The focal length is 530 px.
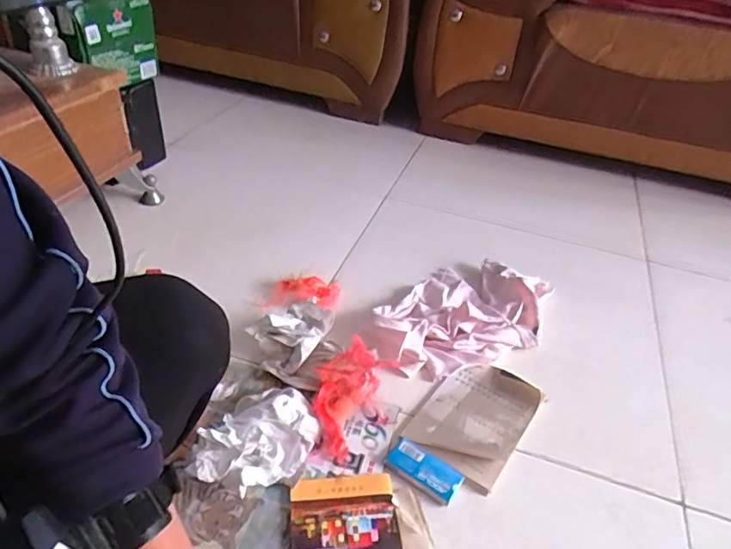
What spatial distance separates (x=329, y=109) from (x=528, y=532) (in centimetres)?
137.9

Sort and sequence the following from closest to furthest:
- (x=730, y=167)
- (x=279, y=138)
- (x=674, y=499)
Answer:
(x=674, y=499) < (x=730, y=167) < (x=279, y=138)

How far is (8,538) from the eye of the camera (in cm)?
31.2

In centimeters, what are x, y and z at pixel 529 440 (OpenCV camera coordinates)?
(23.4, 23.7, 76.1)

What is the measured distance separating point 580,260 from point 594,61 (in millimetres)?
550

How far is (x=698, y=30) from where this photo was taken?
1.18 metres

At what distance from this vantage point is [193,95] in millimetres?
1947

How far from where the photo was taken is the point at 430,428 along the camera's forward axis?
0.77 meters

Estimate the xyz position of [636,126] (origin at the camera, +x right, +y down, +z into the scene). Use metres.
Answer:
(0.736, -0.400, 1.441)

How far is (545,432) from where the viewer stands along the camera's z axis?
77.7 cm

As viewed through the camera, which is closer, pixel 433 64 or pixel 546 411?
pixel 546 411

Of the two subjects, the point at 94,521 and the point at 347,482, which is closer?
the point at 94,521

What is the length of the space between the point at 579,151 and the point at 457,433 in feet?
3.34

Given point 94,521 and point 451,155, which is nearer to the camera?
point 94,521

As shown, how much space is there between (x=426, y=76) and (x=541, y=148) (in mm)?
394

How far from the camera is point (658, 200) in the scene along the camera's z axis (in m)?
1.37

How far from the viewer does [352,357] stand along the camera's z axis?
780mm

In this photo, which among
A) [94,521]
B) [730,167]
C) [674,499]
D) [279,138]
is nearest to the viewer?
[94,521]

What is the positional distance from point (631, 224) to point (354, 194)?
886 mm

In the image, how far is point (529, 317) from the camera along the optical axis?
93.2 cm

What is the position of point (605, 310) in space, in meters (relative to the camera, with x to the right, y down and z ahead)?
(0.460, 0.069, 1.021)

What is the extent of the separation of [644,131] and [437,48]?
0.61m

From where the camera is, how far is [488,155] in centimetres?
152.3
